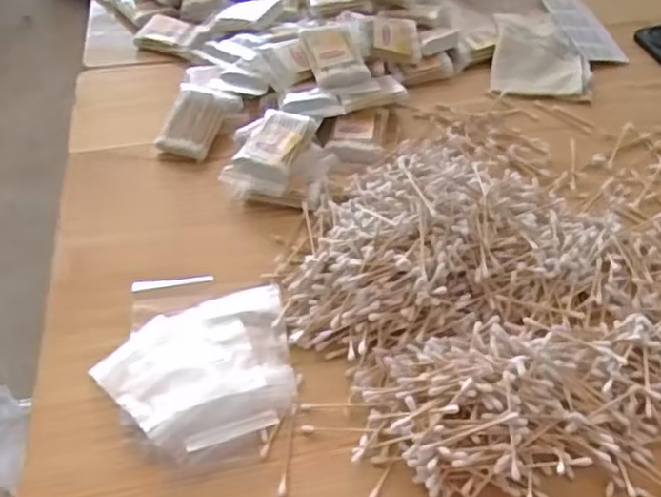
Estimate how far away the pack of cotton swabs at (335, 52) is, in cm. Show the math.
Edge pixels: (323, 25), (347, 87)
Actual size ≈ 6.8 cm
Size in pixels = √((347 − 323)² + (87 − 25)²) = 66 px
Focal length ≈ 720 px
Distance from the camera = focal length × actual size / size in pixels = 720 × 6.8 / 66 = 74.2 cm
